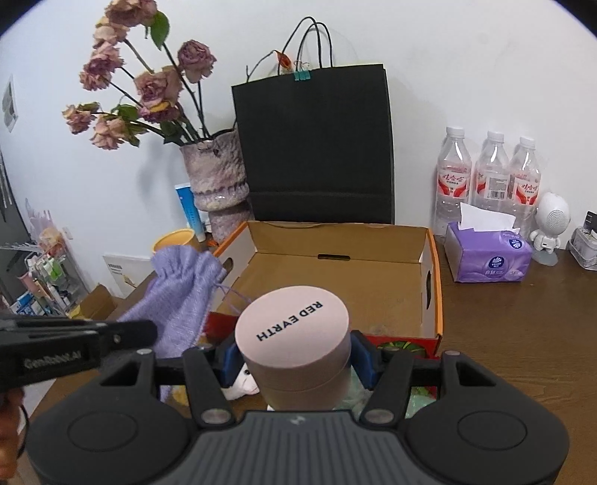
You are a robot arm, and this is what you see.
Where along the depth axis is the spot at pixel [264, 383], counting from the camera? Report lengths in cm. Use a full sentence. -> Relative to the camera, the spot at pixel [264, 383] sits at a depth of 11.0 centimeters.
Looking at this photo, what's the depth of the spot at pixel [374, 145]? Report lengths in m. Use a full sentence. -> In this image, the depth of the spot at pixel [374, 145] is roughly 0.364 meters.
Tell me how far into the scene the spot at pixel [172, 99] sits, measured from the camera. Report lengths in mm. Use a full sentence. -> The spot at pixel [172, 99] sits 353 millimeters from the camera.
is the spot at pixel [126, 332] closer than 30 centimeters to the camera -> Yes.
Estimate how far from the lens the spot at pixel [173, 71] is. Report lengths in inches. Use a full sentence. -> Looking through the camera, the spot at pixel [173, 71] is about 12.6 inches away.
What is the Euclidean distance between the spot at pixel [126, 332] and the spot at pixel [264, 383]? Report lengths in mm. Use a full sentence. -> The segment joining the spot at pixel [126, 332] and the spot at pixel [264, 383] has a length of 111 millimeters.
